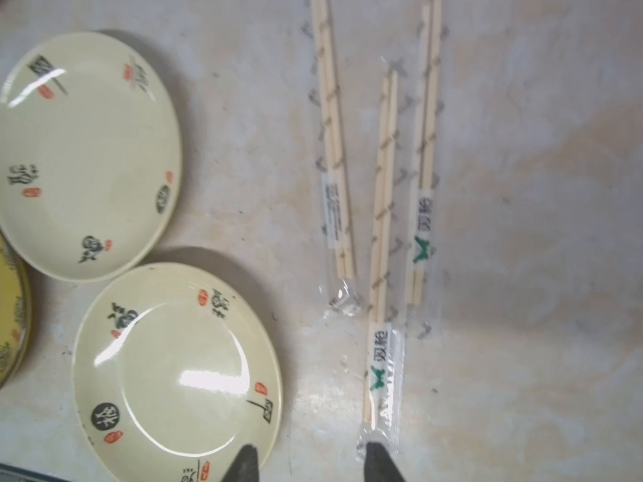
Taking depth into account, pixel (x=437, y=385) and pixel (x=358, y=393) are 1.8 in apart.
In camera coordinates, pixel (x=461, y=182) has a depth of 7.2 in.
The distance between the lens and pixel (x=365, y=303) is 7.4 in.
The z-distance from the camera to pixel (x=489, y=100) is 7.1 in.
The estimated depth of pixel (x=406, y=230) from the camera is 7.3 in.
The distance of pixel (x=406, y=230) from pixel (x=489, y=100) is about 3.1 in.
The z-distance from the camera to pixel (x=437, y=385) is 7.1 in.
